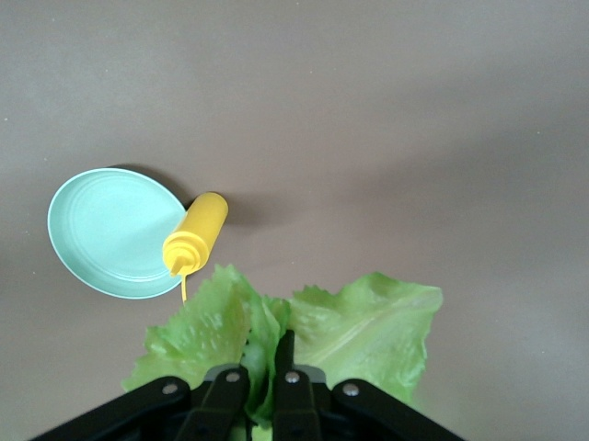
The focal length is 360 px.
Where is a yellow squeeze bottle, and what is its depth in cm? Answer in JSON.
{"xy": [189, 243], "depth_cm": 35.3}
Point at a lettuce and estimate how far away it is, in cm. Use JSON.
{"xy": [364, 331], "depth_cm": 15.8}
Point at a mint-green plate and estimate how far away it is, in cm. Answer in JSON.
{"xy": [111, 218], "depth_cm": 49.3}
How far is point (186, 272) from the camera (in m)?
0.361
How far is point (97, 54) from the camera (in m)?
0.415
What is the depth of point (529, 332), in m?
0.588
